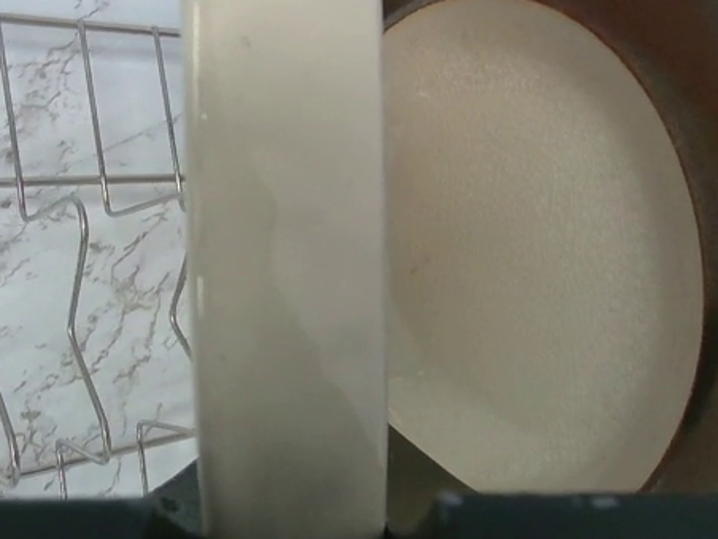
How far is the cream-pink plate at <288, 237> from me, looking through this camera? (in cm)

6 cm

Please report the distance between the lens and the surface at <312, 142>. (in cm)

7 cm

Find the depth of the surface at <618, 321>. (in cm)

17 cm

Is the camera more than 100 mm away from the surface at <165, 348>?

Yep

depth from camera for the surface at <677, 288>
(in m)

0.16 m

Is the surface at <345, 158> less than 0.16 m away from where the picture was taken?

Yep

